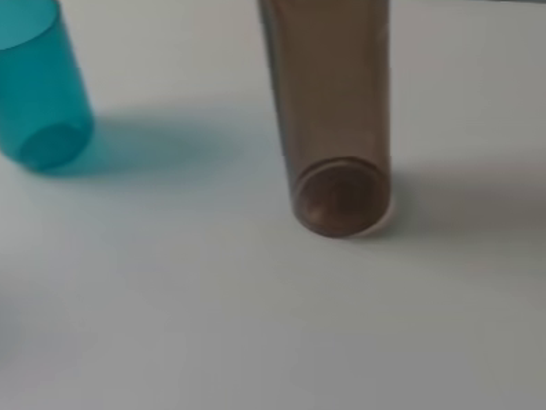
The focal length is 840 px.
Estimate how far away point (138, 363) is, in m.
0.437
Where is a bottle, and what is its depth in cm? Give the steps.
Position in the image: (324, 84)
Opposite edges: (270, 65), (388, 64)
Size in the image = √((388 − 270)² + (65 − 64)²) = 118 px
Actual size ≈ 5.8 cm
Depth = focal length × actual size ÷ size in the image = 840 × 5.8 ÷ 118 = 41.3 cm
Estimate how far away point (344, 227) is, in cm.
48.4
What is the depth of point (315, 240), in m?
0.490
